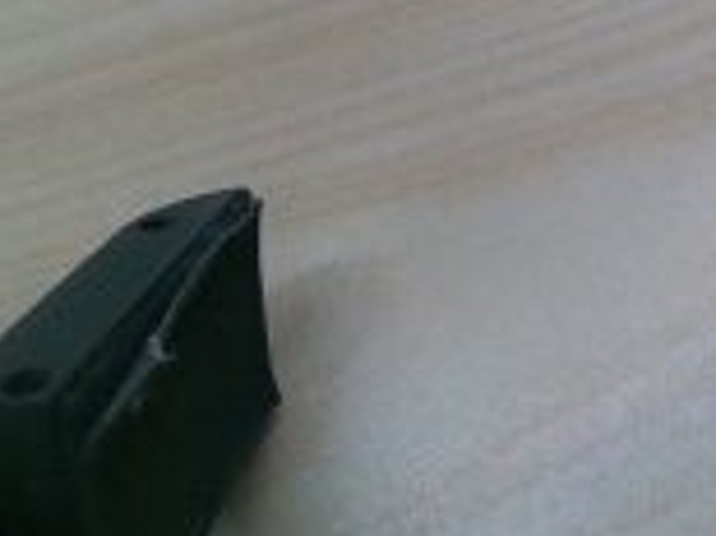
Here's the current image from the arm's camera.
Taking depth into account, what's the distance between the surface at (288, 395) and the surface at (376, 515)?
15 millimeters.
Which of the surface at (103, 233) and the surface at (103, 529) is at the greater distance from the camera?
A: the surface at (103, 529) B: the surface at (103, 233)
B
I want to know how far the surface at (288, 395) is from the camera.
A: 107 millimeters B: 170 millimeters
A
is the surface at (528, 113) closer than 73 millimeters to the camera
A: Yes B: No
B
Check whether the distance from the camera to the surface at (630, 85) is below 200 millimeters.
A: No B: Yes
B
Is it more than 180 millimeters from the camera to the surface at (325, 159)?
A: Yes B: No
B
